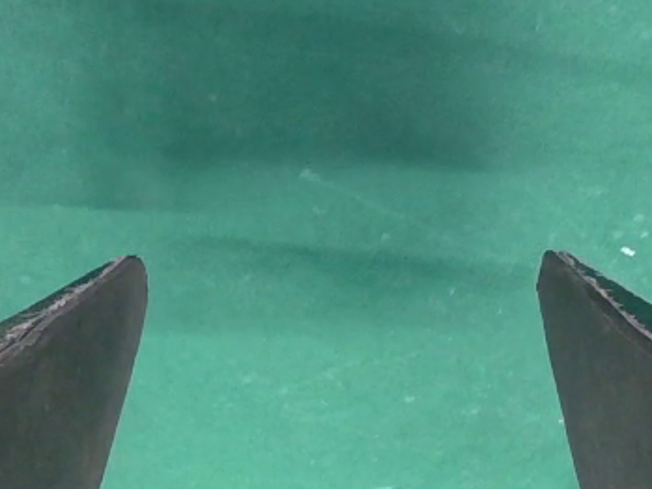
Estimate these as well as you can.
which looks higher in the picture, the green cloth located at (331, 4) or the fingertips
In the picture, the green cloth located at (331, 4) appears higher than the fingertips.
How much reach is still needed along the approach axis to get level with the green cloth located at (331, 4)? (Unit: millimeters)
36 millimeters forward.
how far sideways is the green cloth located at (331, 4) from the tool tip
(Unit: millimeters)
Just about 2 millimeters left.
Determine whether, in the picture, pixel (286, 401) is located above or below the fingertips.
In the picture, pixel (286, 401) is below the fingertips.
